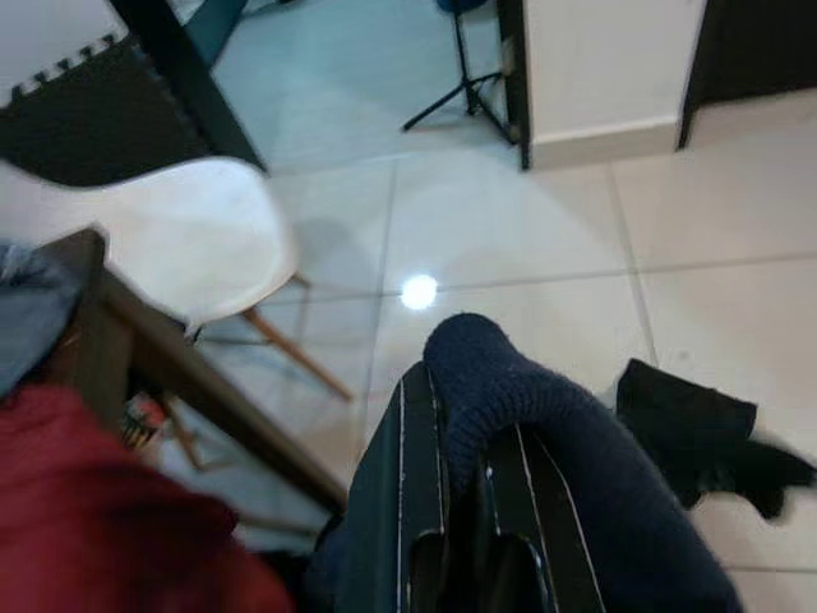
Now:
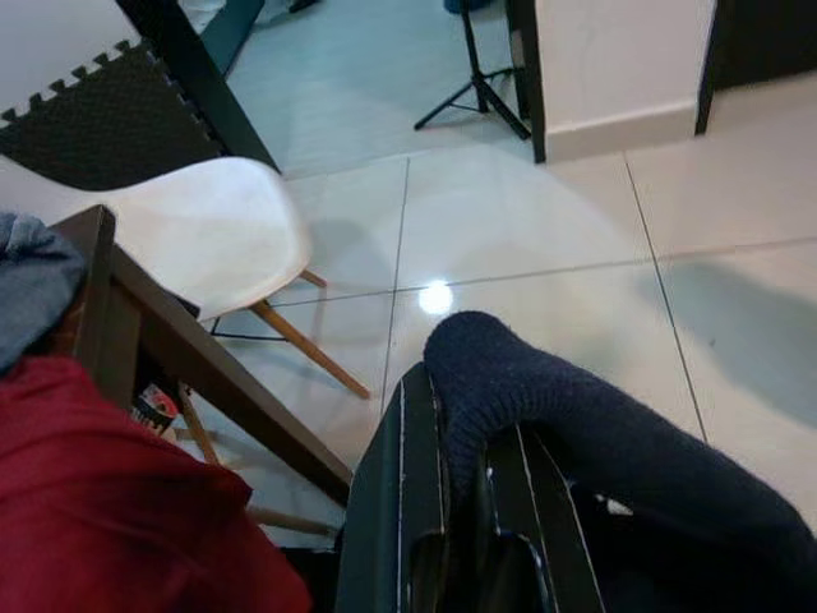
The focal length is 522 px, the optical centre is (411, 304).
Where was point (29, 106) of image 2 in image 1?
[11, 97]
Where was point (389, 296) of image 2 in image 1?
[375, 300]
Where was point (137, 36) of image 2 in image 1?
[123, 29]
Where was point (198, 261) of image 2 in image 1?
[184, 265]
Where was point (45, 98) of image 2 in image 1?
[28, 90]
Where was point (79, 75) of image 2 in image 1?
[64, 67]
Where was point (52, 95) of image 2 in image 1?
[36, 86]
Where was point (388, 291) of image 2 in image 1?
[374, 295]
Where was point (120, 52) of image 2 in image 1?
[106, 46]
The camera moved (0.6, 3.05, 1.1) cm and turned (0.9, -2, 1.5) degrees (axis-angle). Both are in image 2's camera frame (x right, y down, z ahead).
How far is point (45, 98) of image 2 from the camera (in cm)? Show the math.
In image 1: (28, 90)
Lens distortion: small
Without the rotation = (28, 90) rotated by (-0.9, 2, -1.5) degrees = (52, 114)
Parallax in y = 114 - 98 = 16 px
Pixels from centre = 114 - 304 = -190 px
Depth = (focal length × move down - pixels from centre × move ahead) / parallax = (522 × 3.05 - (-190) × 1.1) / 16 = (1592.1 - (-209)) / 16 = 1801.1 / 16 = 112.6 cm
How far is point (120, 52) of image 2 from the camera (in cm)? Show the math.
In image 1: (106, 46)
Lens distortion: small
Without the rotation = (106, 46) rotated by (-0.9, 2, -1.5) degrees = (126, 69)
Parallax in y = 69 - 52 = 17 px
Pixels from centre = 69 - 304 = -235 px
Depth = (focal length × move down - pixels from centre × move ahead) / parallax = (522 × 3.05 - (-235) × 1.1) / 17 = (1592.1 - (-258.5)) / 17 = 1850.6 / 17 = 108.9 cm
